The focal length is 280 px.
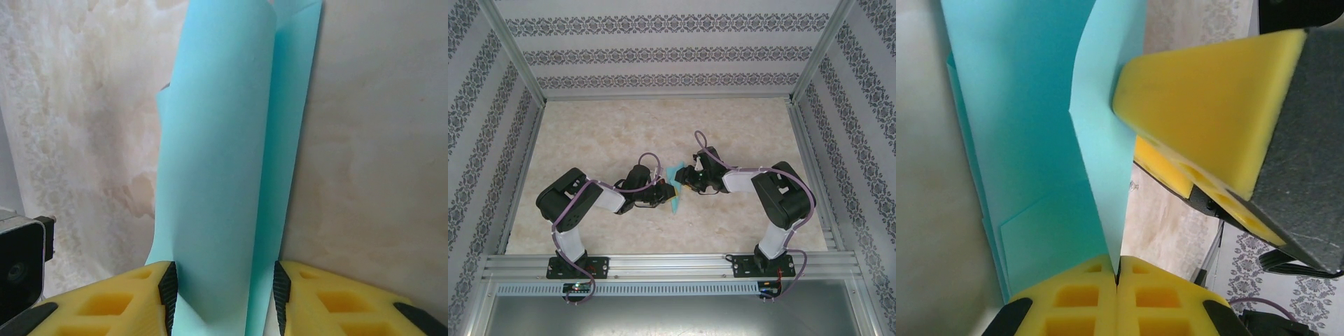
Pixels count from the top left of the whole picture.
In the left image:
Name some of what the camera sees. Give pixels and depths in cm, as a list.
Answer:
- paper [217, 176]: 8.0 cm

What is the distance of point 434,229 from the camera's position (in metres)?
0.061

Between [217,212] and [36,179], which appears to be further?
[36,179]

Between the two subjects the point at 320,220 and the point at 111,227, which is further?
the point at 111,227

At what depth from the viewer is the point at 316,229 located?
3.26 inches

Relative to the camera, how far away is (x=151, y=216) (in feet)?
0.514

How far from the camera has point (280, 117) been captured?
0.081 meters

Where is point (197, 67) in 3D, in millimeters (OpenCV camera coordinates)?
(-7, -29, 77)

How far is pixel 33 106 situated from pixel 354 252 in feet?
1.206

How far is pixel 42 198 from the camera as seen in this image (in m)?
0.387

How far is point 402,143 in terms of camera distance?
0.063m

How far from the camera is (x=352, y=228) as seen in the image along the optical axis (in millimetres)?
75

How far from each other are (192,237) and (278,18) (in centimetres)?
7.0

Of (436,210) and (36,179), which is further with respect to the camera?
(36,179)

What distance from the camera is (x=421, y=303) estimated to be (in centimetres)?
6.6

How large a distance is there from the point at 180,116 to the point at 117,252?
0.163 meters

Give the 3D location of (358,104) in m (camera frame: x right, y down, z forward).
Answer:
(0.033, -0.016, 0.068)

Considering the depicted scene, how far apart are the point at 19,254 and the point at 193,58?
110mm
